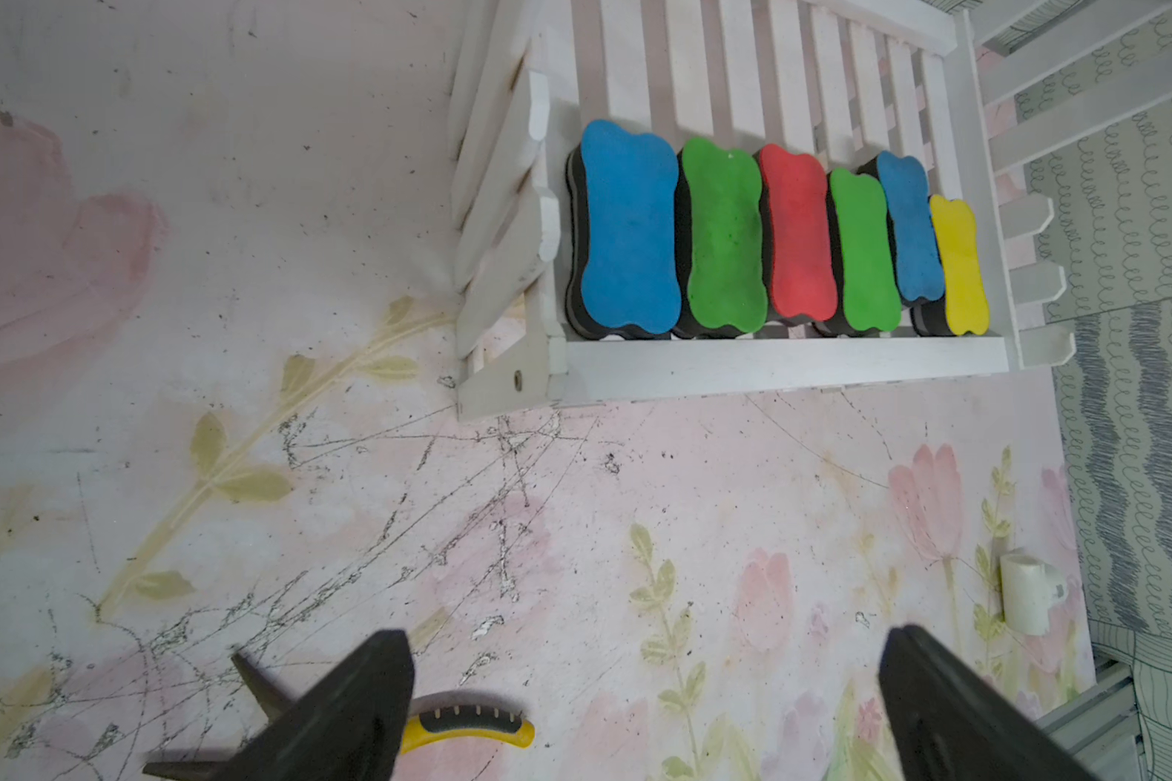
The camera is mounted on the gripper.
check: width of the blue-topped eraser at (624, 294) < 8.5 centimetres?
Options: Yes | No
Yes
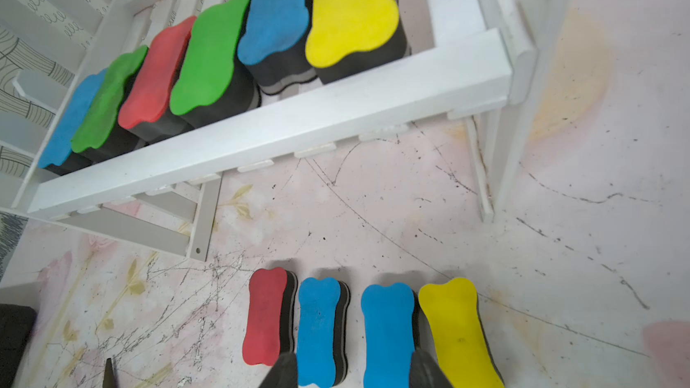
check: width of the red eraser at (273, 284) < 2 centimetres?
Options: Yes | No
No
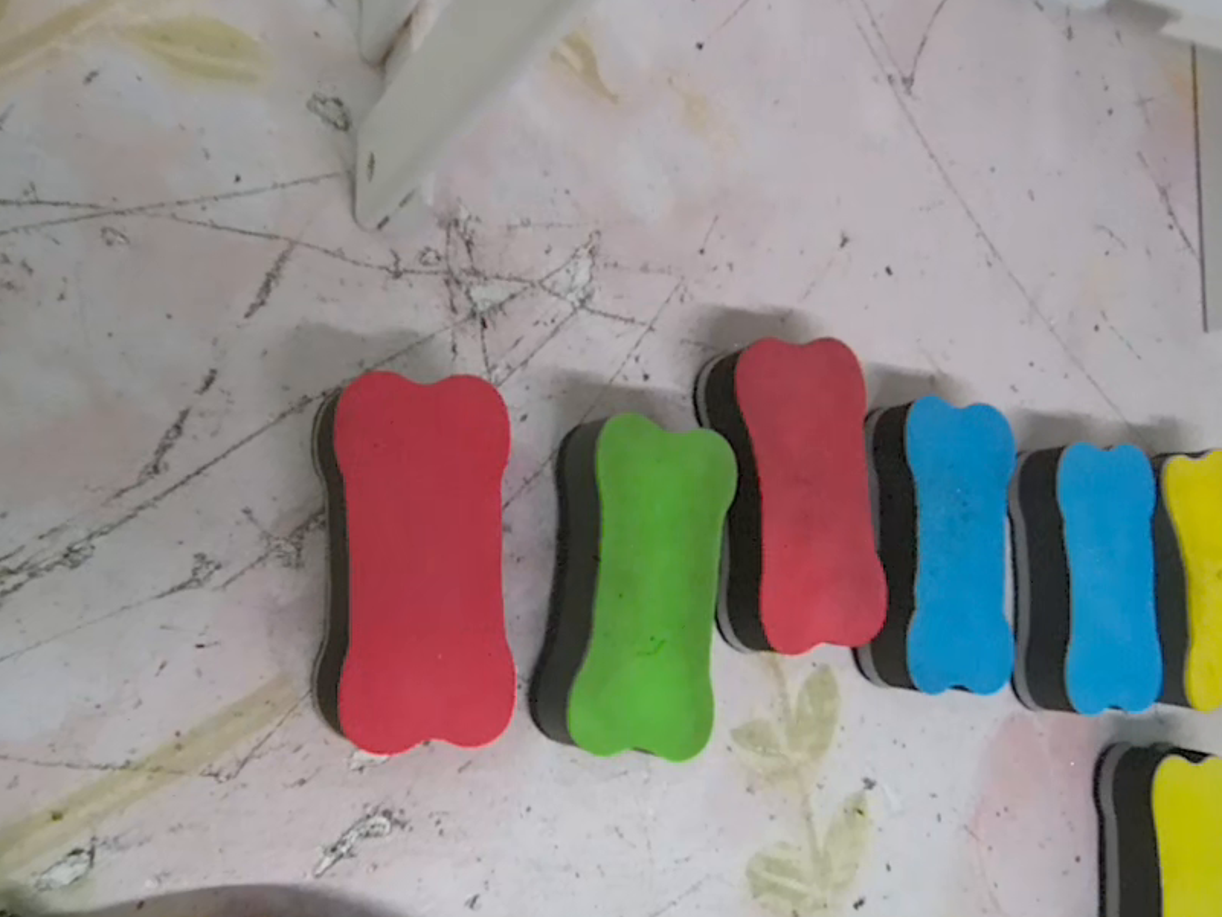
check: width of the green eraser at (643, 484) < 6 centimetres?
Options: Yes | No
Yes
